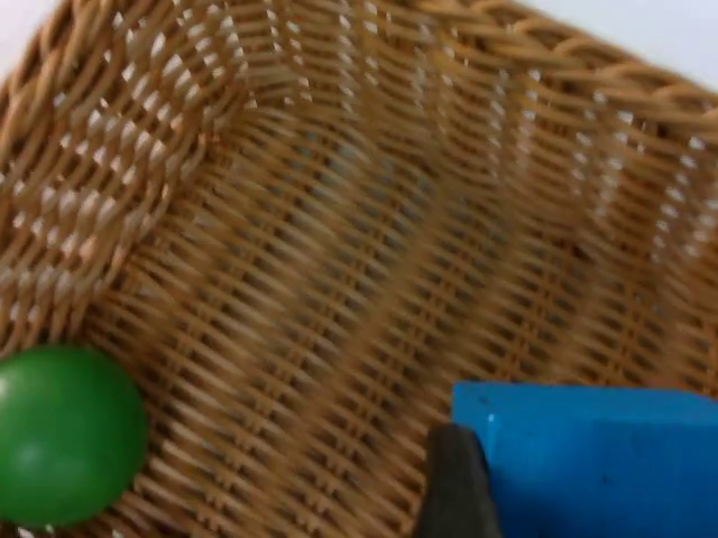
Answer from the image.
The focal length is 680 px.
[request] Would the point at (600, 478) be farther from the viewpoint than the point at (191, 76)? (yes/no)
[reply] no
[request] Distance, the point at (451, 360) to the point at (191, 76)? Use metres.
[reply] ~0.11 metres
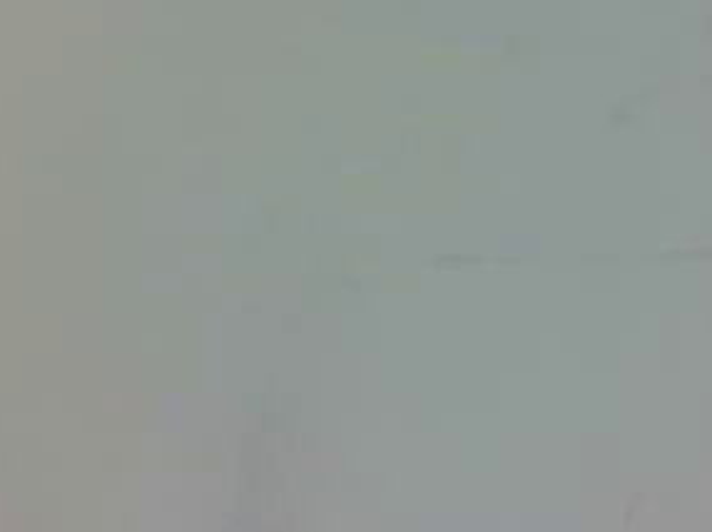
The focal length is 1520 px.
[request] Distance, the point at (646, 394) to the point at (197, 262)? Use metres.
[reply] ~0.17 metres
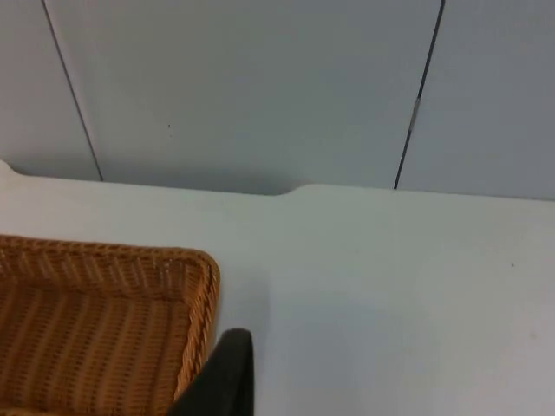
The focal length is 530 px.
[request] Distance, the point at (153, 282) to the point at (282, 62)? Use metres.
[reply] ~0.27 metres
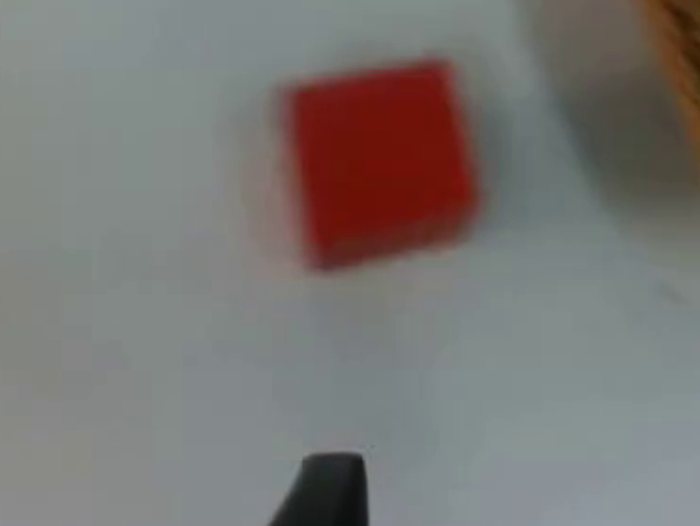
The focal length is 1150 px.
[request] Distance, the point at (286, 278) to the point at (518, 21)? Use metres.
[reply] ~0.12 metres
